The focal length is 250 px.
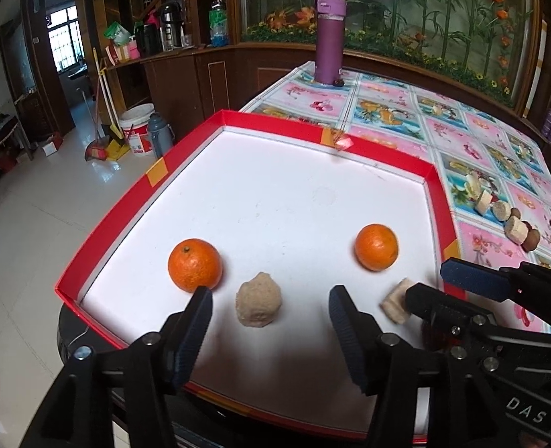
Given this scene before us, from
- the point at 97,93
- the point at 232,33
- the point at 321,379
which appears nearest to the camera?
the point at 321,379

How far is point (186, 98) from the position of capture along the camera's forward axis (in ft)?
4.350

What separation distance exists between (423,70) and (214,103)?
1.239 metres

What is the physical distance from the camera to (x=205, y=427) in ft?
0.319

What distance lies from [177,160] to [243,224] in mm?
99

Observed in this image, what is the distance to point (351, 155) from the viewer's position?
25.9cm

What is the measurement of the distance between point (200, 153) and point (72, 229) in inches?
58.32

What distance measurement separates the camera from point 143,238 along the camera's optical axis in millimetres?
177

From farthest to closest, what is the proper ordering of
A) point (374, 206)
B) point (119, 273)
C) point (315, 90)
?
point (315, 90) > point (374, 206) > point (119, 273)

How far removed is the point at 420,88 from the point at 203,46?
4.074 ft

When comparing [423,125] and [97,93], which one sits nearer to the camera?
[423,125]

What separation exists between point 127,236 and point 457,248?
264mm

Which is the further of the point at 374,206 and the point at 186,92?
the point at 186,92

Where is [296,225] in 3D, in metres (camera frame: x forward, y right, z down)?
(0.193, 0.017, 0.001)

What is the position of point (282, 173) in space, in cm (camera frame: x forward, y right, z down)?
(23.6, 0.7, -4.9)

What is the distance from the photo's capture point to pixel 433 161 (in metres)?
0.285

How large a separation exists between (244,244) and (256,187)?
0.210ft

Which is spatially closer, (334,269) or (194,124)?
(334,269)

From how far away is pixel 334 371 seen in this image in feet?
0.396

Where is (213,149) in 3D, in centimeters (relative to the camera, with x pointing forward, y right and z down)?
(25.9, -6.8, -8.2)

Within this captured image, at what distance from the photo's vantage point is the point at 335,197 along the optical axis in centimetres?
21.8

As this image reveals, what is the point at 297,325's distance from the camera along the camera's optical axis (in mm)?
139

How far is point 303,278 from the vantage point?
0.161 metres
